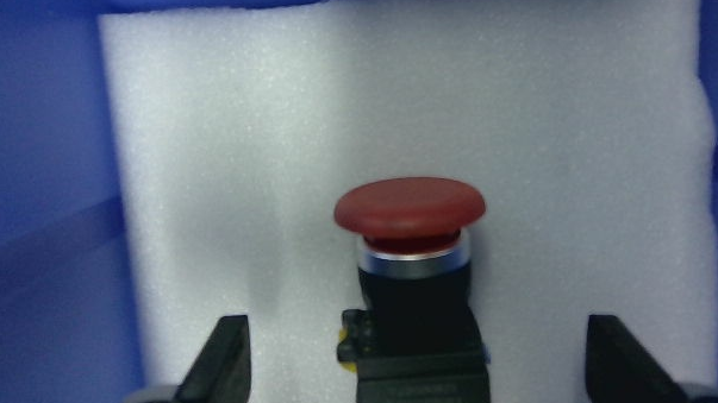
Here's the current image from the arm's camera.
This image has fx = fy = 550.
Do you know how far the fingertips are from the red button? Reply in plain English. The gap is 4.7 centimetres.
